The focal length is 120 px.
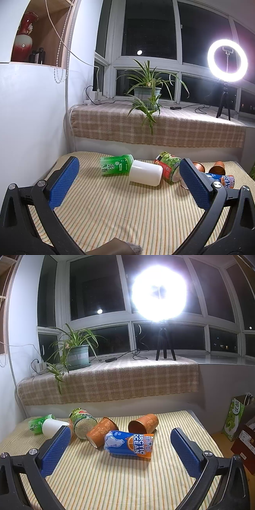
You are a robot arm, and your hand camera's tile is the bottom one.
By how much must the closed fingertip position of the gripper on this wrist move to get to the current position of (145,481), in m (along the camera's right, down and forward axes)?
(0.055, 0.181, 0.080)

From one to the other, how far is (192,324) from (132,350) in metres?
0.818

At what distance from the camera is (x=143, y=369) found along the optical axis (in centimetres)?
47.8

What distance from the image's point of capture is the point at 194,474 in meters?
0.053

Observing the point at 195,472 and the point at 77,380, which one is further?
the point at 77,380

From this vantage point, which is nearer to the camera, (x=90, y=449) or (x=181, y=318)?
(x=90, y=449)

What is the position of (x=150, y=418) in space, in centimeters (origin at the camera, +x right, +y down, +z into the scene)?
(7.5, 11.5, 37.3)

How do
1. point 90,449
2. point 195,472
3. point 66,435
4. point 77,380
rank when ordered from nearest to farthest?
1. point 195,472
2. point 66,435
3. point 90,449
4. point 77,380

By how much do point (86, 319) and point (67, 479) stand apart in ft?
4.610

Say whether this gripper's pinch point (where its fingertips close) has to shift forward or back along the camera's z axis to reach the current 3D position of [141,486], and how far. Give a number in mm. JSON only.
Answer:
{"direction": "forward", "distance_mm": 67}

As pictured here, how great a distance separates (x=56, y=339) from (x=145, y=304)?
3.482 ft

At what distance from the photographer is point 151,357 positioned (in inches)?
27.17

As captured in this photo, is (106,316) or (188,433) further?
(106,316)

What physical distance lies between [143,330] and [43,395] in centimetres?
113.1

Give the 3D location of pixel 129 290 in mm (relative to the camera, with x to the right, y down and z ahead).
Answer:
(43, -1058, 1085)

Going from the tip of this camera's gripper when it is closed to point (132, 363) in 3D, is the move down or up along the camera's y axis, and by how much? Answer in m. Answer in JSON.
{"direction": "up", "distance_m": 0.135}

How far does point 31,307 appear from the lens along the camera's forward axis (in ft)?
1.965

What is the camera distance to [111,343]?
1.278m

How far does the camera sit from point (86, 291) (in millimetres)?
1098

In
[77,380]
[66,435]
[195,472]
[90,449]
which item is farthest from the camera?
[77,380]

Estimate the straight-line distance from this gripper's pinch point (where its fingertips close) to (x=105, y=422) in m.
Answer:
0.246

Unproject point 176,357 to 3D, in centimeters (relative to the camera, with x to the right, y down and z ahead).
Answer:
(27.8, -14.3, 63.4)

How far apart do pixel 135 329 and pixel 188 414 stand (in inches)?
41.36

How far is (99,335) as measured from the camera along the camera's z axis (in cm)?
126.2

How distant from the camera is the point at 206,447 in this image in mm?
266

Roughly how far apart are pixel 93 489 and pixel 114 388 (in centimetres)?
37.8

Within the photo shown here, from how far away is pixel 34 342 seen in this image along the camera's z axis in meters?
0.679
